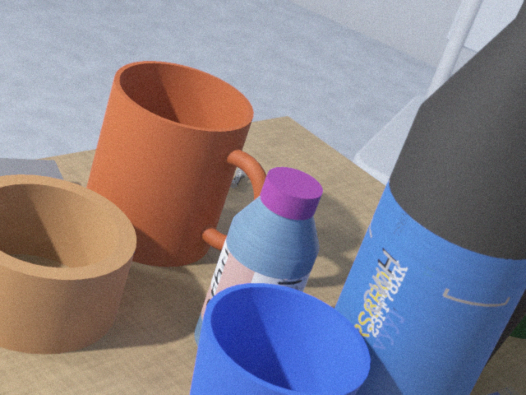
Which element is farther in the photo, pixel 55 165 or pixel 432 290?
pixel 55 165

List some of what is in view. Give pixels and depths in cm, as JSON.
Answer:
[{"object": "mug", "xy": [173, 157], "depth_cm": 57.1}]

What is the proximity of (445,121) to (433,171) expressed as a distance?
21 mm

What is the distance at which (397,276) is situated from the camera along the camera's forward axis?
1.444 feet

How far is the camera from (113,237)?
1.799 ft

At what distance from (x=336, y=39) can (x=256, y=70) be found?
21.39 inches

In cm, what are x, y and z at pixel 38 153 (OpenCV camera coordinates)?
(-49.1, -9.6, 220.6)

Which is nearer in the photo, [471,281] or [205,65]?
[471,281]

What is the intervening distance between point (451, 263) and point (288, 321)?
0.285 feet

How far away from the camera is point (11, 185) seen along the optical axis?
548mm

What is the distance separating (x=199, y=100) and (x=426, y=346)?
0.852ft

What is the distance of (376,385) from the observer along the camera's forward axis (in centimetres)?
46.1

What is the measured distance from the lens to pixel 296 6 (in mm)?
3604

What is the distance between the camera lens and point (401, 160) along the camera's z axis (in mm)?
441

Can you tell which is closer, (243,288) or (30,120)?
(243,288)

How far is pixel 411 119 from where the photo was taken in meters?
1.772

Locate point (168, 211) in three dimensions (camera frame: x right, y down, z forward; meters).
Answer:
(-0.055, 0.008, 0.590)

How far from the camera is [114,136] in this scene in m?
0.583
